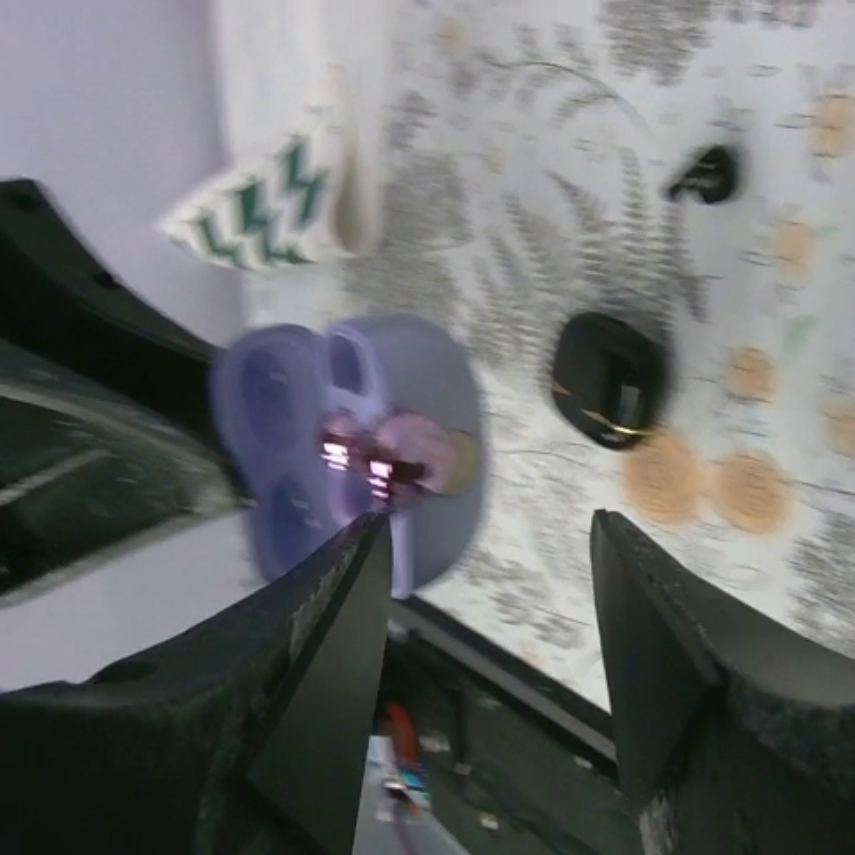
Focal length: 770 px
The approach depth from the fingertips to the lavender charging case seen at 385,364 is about 2.8 cm.
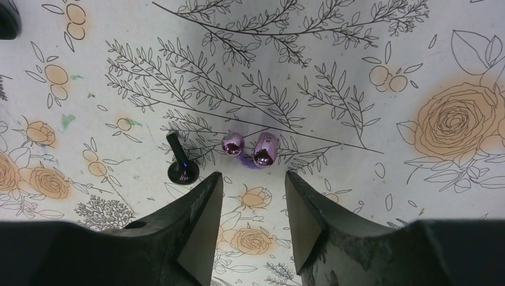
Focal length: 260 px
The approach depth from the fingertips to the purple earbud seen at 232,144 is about 0.9 cm.
